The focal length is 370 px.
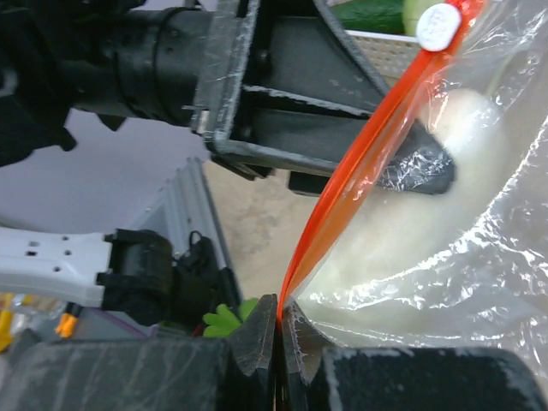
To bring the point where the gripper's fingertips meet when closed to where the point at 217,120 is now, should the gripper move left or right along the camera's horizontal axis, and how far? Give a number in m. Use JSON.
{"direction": "left", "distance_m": 0.021}

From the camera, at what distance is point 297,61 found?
5.56 inches

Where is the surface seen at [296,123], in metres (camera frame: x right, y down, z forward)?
(0.009, -0.030, 0.139)

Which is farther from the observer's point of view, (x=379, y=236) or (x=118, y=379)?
(x=379, y=236)

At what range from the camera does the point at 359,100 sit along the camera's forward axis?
0.440 feet

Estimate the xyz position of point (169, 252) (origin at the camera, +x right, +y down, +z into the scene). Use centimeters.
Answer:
(-11.7, 5.2, 41.9)

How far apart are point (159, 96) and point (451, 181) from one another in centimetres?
13.7

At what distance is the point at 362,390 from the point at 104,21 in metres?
0.197

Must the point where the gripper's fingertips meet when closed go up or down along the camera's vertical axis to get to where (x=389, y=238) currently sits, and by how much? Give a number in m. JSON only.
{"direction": "up", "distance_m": 0.025}

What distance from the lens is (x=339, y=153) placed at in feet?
0.437

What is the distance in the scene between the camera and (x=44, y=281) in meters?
0.348

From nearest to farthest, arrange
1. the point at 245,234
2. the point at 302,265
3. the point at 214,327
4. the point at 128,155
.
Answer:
1. the point at 302,265
2. the point at 214,327
3. the point at 245,234
4. the point at 128,155

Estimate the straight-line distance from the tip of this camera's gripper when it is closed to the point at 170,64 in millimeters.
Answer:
115

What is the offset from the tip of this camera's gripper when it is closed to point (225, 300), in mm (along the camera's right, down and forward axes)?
(-62, 80, 317)

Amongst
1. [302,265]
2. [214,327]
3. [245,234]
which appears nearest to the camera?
[302,265]

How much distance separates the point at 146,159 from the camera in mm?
663

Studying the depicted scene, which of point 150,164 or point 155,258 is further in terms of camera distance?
point 150,164

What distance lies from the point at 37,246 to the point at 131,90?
0.253 meters

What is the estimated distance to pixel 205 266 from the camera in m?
0.509

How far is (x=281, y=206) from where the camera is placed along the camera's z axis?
0.484 m

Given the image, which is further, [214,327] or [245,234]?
[245,234]

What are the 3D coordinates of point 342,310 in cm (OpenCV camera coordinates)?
(2.7, 4.1, 14.5)

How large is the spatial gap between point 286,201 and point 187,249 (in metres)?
0.183

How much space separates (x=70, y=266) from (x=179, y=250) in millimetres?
232

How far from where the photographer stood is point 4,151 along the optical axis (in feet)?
0.678

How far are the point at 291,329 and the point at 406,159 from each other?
0.072 m

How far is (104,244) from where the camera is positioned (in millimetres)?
381
